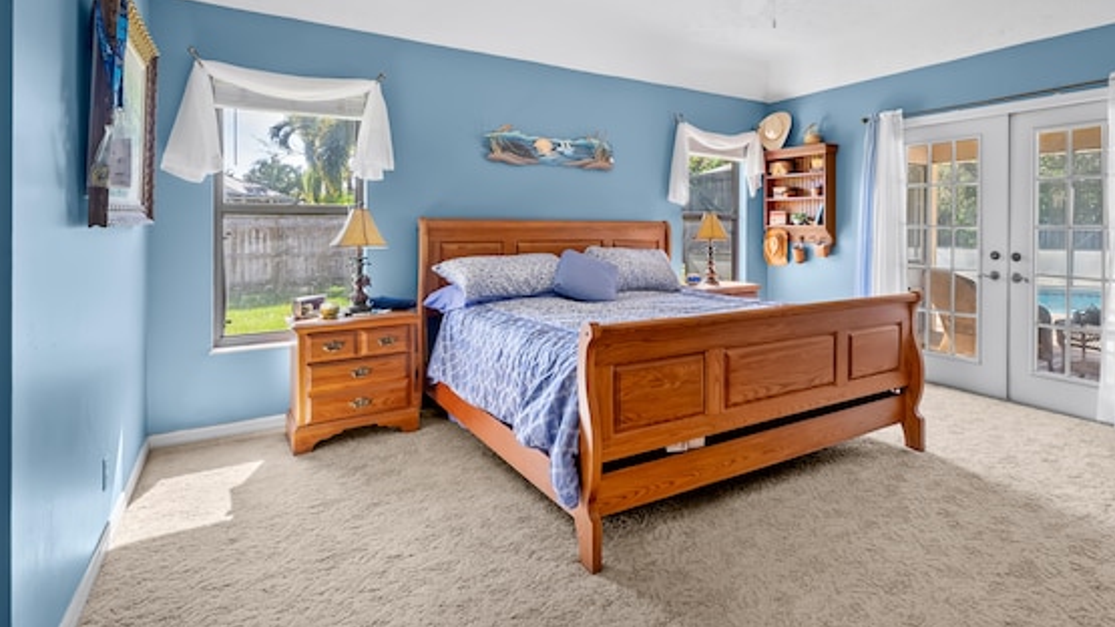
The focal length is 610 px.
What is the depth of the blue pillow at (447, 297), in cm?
383.2
